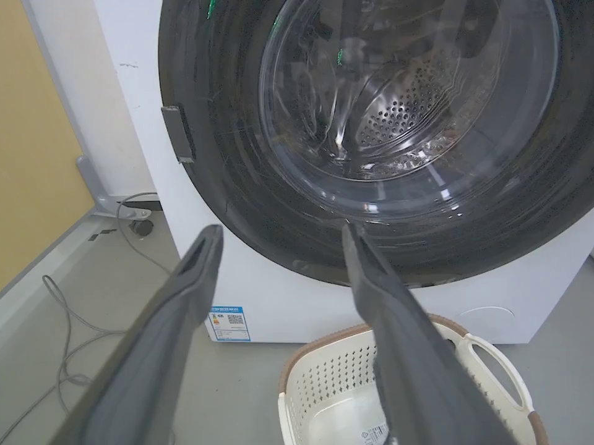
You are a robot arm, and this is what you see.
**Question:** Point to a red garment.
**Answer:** No red garment in view.

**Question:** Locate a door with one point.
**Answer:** <410, 123>

